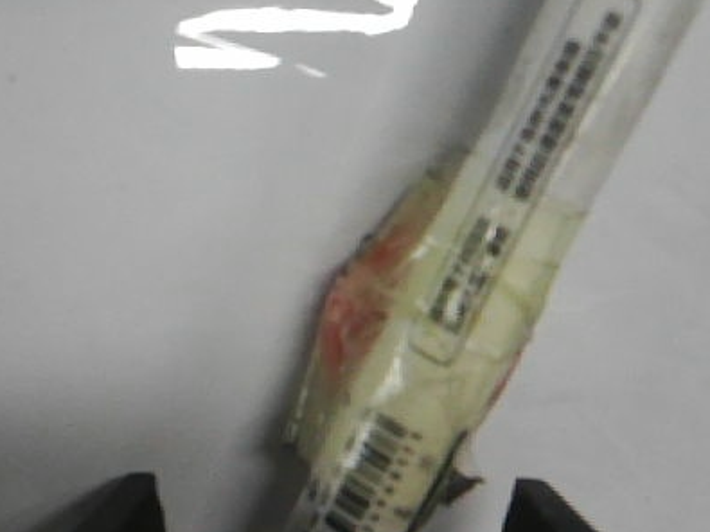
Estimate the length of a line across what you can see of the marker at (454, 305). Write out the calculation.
Real size ≈ 2.5 cm
Endpoints: (356, 253), (525, 342)
Apparent size = √((525 − 356)² + (342 − 253)²) = 191 px
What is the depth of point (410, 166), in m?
0.119
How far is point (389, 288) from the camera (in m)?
0.107
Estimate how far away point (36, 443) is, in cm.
11.9
